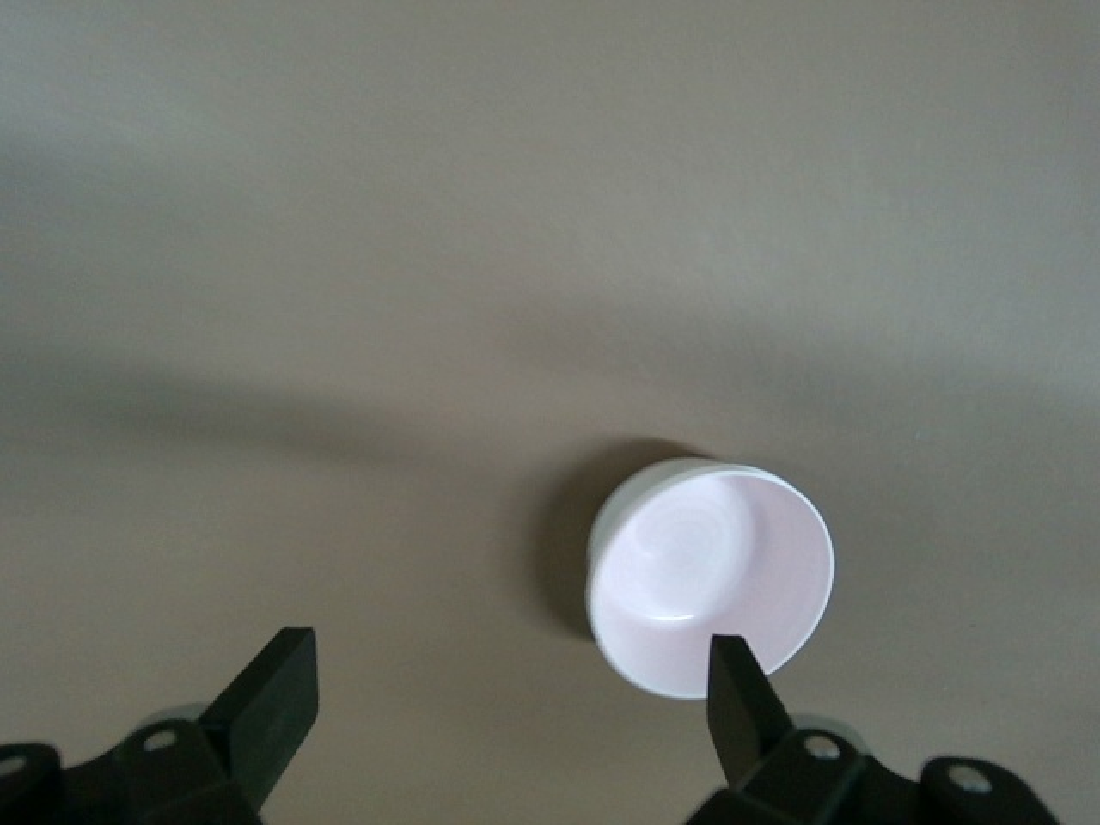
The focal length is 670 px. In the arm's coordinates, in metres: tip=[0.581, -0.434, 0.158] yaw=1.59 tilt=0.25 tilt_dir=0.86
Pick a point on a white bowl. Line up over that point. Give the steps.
White bowl: pixel (705, 549)
Going straight down, the gripper lands at: (468, 466)
Gap right in the image ≈ 0.117 m
Gap up in the image ≈ -0.050 m
Image right, in the arm's axes = (cos(yaw), sin(yaw)) = (cos(1.59), sin(1.59)) = (-0.019, 1.000)
Image up, in the arm's axes = (-sin(yaw), cos(yaw)) = (-1.000, -0.019)
Move = gap right * image right + gap up * image up = 0.117 * (-0.019, 1.000) + (-0.050) * (-1.000, -0.019) = (0.048, 0.118) m
New position = tip + move = (0.581, -0.434) + (0.048, 0.118) = (0.629, -0.316) m
Distance to move = sqrt(0.048^2 + 0.118^2) = 0.127 m
Lined up already (within 0.02 m)? 0.127 >= 0.02, so no
